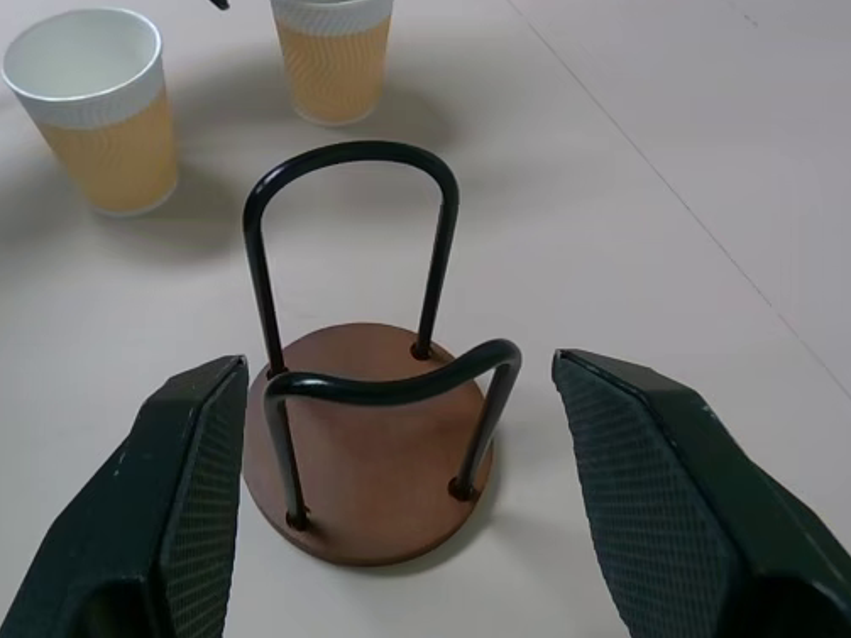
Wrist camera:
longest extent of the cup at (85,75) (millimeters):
101
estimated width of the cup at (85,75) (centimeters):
6.6
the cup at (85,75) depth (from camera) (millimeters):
342
